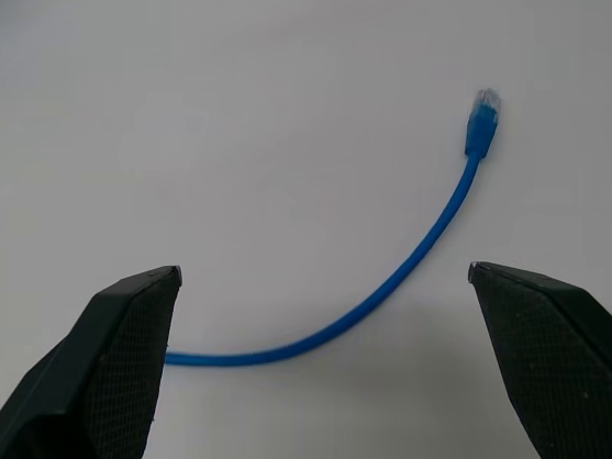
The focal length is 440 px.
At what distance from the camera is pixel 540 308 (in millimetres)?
76

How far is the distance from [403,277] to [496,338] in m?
0.075

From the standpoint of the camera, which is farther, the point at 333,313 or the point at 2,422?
the point at 333,313

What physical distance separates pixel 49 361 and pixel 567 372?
79 millimetres

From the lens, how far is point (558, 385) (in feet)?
0.235

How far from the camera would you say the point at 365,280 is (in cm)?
16.6

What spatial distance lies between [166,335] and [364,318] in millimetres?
88

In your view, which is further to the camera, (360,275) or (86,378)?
(360,275)

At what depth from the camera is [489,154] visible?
19.2 centimetres

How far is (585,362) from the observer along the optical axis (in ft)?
0.216

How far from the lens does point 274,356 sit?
0.150m

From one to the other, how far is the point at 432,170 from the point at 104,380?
0.522ft

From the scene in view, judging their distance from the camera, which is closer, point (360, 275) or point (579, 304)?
point (579, 304)

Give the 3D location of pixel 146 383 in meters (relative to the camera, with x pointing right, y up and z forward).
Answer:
(-0.029, -0.028, 0.076)

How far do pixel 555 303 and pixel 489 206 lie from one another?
0.114 meters

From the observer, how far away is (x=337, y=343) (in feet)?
0.511

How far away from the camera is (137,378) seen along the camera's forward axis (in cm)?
7.1

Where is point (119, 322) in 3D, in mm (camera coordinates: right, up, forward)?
(-30, -15, 67)

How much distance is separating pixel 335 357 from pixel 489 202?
91mm

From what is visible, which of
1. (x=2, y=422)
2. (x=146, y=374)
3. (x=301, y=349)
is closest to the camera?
(x=2, y=422)

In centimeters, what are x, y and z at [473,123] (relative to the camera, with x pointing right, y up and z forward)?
(7.1, 4.5, 18.8)

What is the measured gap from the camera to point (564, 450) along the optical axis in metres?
0.070

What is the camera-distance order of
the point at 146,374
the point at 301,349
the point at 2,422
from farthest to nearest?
the point at 301,349, the point at 146,374, the point at 2,422
